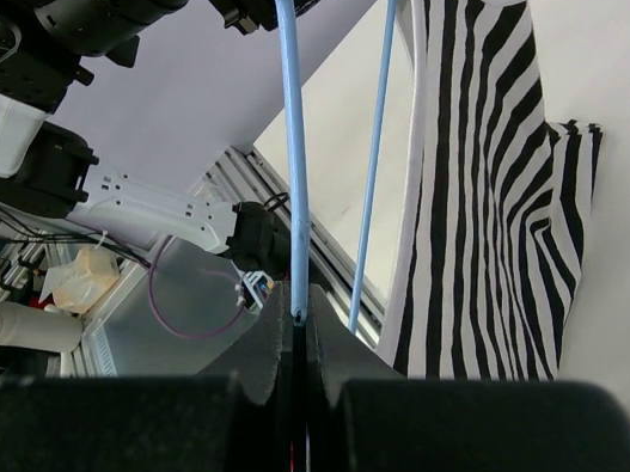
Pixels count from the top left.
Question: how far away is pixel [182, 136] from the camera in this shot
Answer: Around 88.2 cm

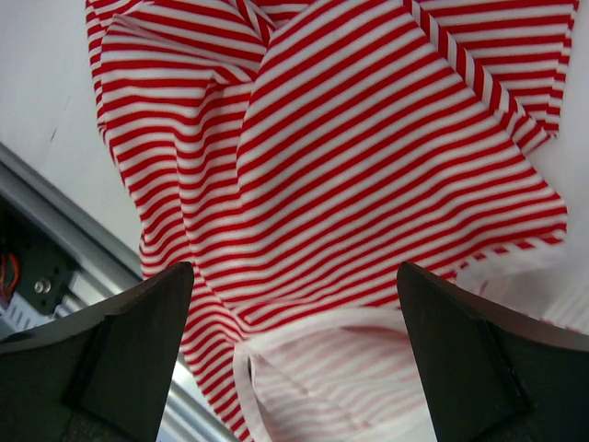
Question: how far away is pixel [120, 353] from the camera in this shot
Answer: Around 9.0 cm

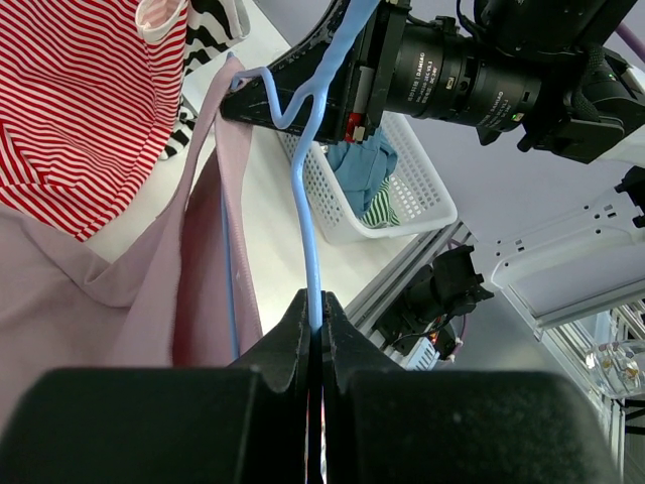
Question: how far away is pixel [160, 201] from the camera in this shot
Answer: Around 50.6 cm

